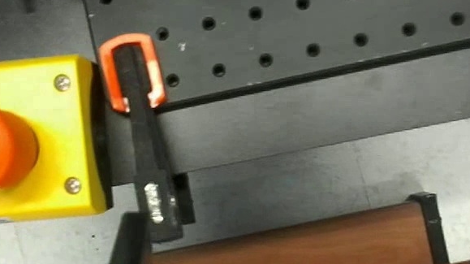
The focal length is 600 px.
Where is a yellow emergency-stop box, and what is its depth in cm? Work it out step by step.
Position in the image: (40, 91)
Opposite edges: (6, 62), (21, 219)
Size in pixels = sqrt((21 - 6)^2 + (219 - 62)^2) = 158 px
True size ≈ 7.3 cm
Distance = focal length * true size / size in pixels = 600 * 7.3 / 158 = 27.7 cm
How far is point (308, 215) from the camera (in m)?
1.00
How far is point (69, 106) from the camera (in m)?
0.27
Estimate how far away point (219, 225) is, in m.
1.02
